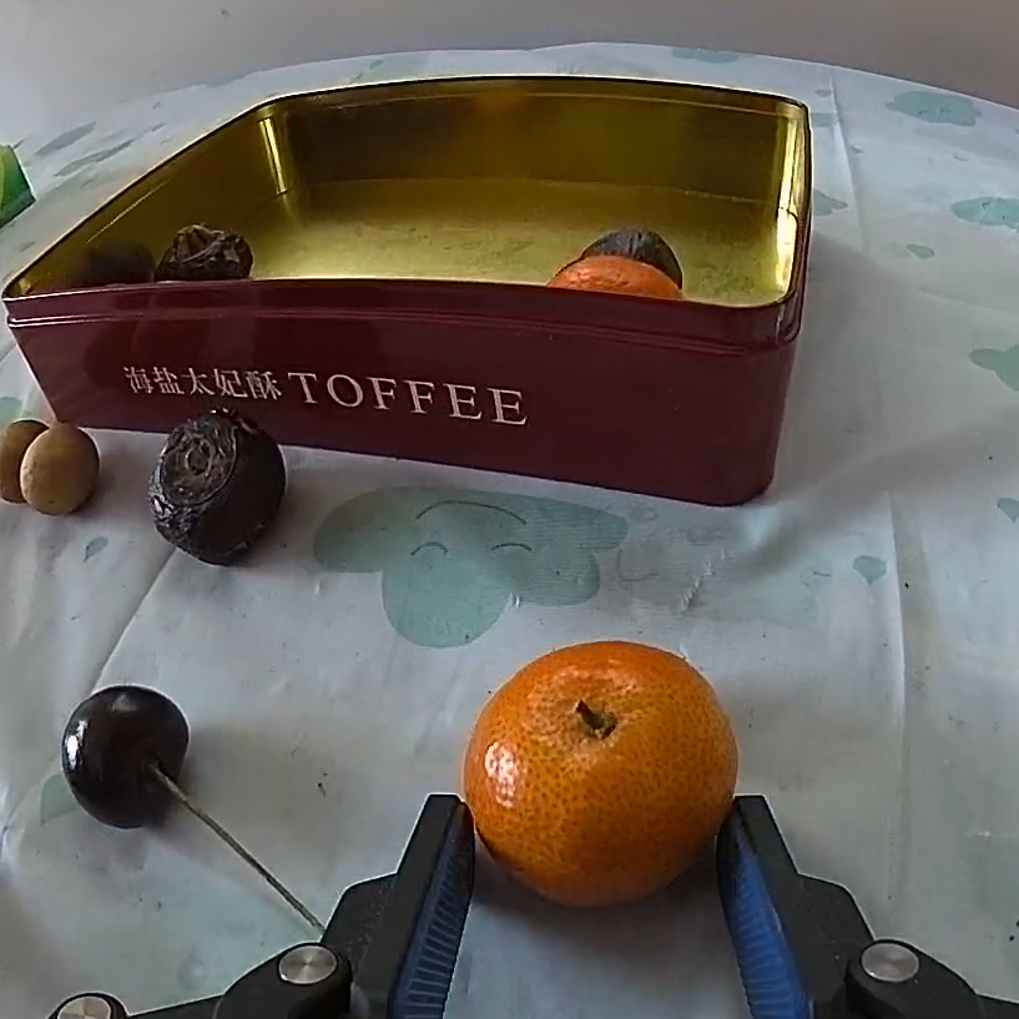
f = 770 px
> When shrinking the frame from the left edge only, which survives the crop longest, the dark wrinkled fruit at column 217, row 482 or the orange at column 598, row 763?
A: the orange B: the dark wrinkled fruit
A
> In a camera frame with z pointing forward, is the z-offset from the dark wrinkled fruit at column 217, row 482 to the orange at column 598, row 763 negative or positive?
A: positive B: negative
B
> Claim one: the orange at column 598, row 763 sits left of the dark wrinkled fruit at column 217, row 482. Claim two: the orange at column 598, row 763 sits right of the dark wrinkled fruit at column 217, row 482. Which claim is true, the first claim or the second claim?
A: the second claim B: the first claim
A
